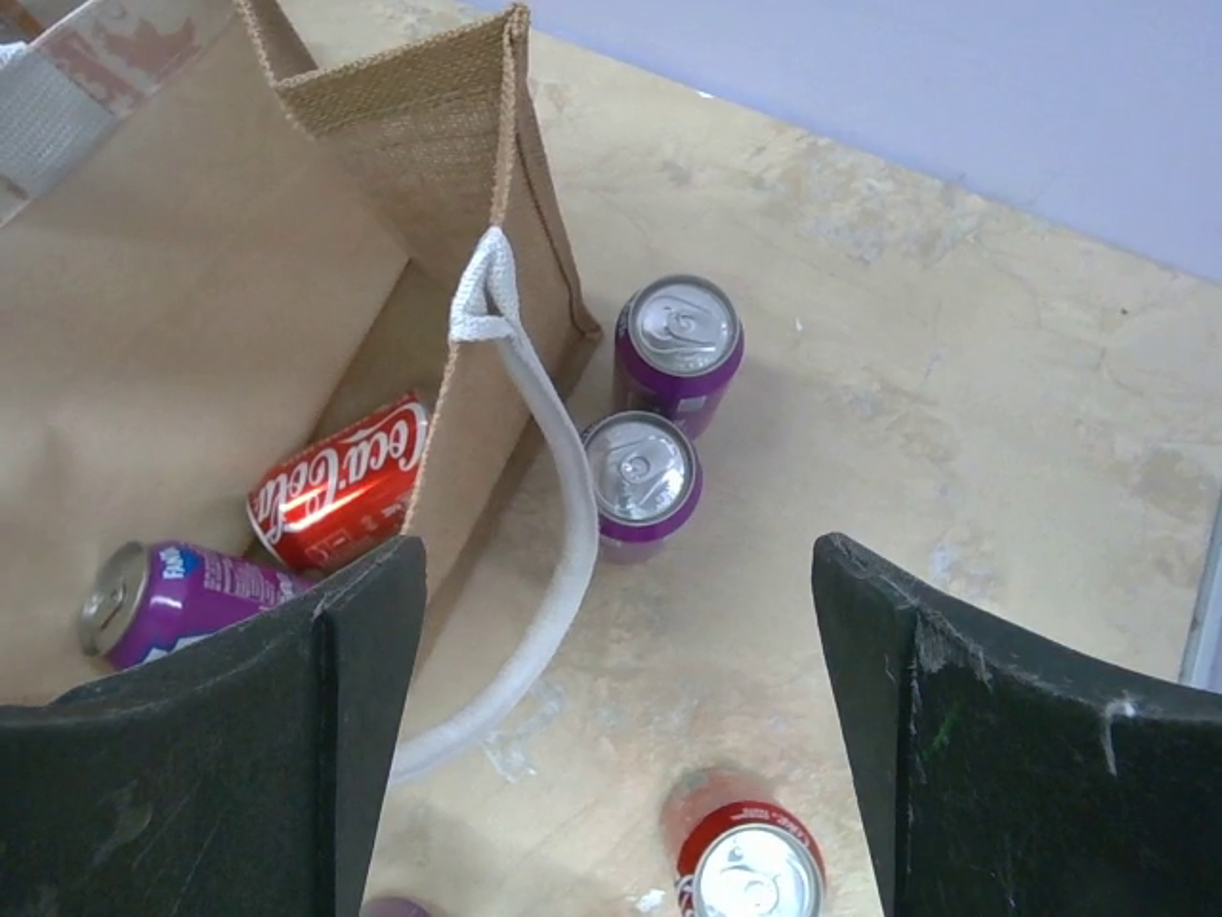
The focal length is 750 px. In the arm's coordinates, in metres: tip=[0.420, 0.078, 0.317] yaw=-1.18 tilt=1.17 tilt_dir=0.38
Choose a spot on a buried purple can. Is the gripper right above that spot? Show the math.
Buried purple can: at (642, 459)
Going straight down, the gripper lands at: (611, 635)
Gap right in the image ≈ 0.013 m
Gap up in the image ≈ 0.074 m
Image right, in the arm's axes = (cos(yaw), sin(yaw)) = (cos(-1.18), sin(-1.18)) = (0.381, -0.925)
Image up, in the arm's axes = (-sin(yaw), cos(yaw)) = (0.925, 0.381)
Move = gap right * image right + gap up * image up = 0.013 * (0.381, -0.925) + 0.074 * (0.925, 0.381) = (0.073, 0.016) m
Target = tip + move = (0.420, 0.078) + (0.073, 0.016) = (0.493, 0.094) m
Length of the move = sqrt(0.073^2 + 0.016^2) = 0.075 m
Lined up (within 0.02 m)? 0.075 >= 0.02, so no
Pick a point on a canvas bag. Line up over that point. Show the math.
Canvas bag: at (430, 125)
Going straight down, the gripper lands at: (611, 635)
Gap right in the image ≈ -0.065 m
Gap up in the image ≈ 0.160 m
Image right, in the arm's axes = (cos(yaw), sin(yaw)) = (cos(-1.18), sin(-1.18)) = (0.381, -0.925)
Image up, in the arm's axes = (-sin(yaw), cos(yaw)) = (0.925, 0.381)
Move = gap right * image right + gap up * image up = -0.065 * (0.381, -0.925) + 0.160 * (0.925, 0.381) = (0.123, 0.121) m
Target = tip + move = (0.420, 0.078) + (0.123, 0.121) = (0.543, 0.199) m
Length of the move = sqrt(0.123^2 + 0.121^2) = 0.173 m
Lined up to begin with (within 0.02 m)? 0.173 >= 0.02, so no
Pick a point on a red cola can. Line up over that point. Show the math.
Red cola can: at (333, 501)
Going straight down, the gripper lands at: (611, 635)
Gap right in the image ≈ -0.147 m
Gap up in the image ≈ 0.064 m
Image right, in the arm's axes = (cos(yaw), sin(yaw)) = (cos(-1.18), sin(-1.18)) = (0.381, -0.925)
Image up, in the arm's axes = (-sin(yaw), cos(yaw)) = (0.925, 0.381)
Move = gap right * image right + gap up * image up = -0.147 * (0.381, -0.925) + 0.064 * (0.925, 0.381) = (0.003, 0.160) m
Target = tip + move = (0.420, 0.078) + (0.003, 0.160) = (0.423, 0.238) m
Length of the move = sqrt(0.003^2 + 0.160^2) = 0.160 m
Lined up to begin with (within 0.02 m)? 0.160 >= 0.02, so no
